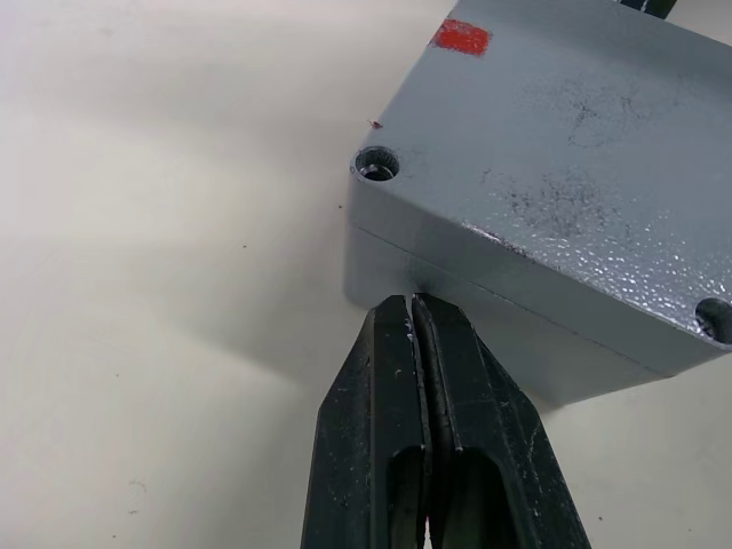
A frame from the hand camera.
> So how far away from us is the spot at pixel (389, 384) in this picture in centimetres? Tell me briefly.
6.4 centimeters.
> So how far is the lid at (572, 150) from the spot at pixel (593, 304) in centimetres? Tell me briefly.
Approximately 2.9 centimeters.
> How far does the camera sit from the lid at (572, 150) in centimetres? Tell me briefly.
Close to 8.4 centimeters.
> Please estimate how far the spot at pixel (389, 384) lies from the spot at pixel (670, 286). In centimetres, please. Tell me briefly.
approx 5.0 centimeters
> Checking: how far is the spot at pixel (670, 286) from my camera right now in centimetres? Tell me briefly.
About 7.4 centimeters.
